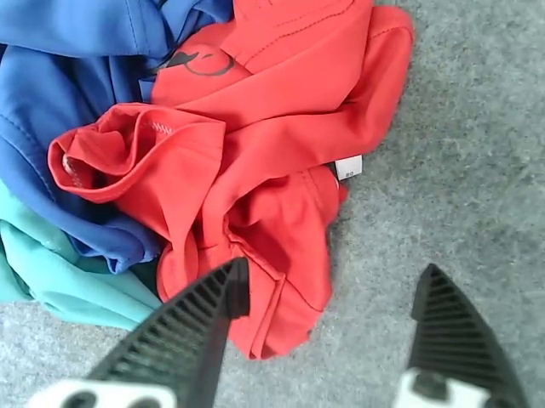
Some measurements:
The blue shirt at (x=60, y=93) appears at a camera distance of 19.2 cm.
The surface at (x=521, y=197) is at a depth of 23.0 cm.
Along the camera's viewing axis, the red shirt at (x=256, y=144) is 18.6 cm out.
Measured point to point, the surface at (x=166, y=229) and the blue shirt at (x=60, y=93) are 8.6 cm apart.
